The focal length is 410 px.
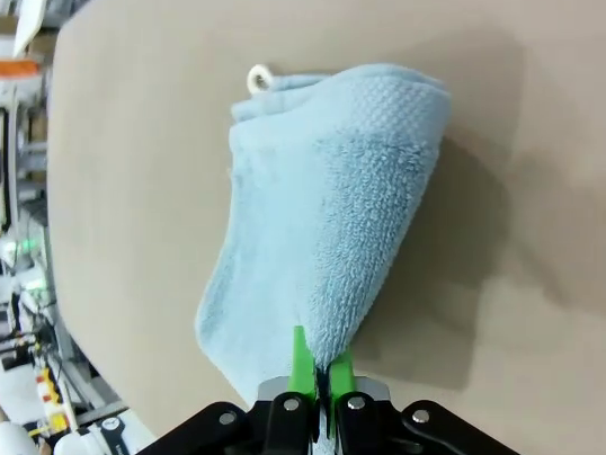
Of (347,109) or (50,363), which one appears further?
(50,363)

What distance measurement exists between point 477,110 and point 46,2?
4.010ft

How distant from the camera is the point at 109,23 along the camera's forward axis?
44.0cm

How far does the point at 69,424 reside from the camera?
1.61m

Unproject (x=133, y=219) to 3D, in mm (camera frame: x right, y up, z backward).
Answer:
(-183, 10, -416)

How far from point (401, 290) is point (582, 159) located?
4.35 inches

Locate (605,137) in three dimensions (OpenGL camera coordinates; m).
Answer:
(0.120, 0.037, -0.129)

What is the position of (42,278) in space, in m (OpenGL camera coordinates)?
(-1.101, -0.208, -1.469)

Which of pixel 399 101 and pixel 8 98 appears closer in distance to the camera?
pixel 399 101

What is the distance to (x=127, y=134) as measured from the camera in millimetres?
408

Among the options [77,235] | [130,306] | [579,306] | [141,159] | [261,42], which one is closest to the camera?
[579,306]

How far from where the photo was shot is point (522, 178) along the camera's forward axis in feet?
0.51

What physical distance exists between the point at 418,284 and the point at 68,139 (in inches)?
24.09

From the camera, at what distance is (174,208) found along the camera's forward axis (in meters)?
0.35

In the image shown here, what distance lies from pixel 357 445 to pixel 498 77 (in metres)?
0.15

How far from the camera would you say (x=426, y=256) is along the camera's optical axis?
0.633ft

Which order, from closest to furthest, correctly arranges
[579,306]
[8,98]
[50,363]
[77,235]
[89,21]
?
[579,306] → [89,21] → [77,235] → [8,98] → [50,363]

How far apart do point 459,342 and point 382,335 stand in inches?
1.79

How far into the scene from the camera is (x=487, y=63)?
15.9cm

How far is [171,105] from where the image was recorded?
33.7 centimetres

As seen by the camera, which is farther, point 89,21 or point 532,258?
point 89,21

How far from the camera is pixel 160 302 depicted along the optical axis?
39.6 centimetres

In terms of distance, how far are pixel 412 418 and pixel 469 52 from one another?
15.4 centimetres
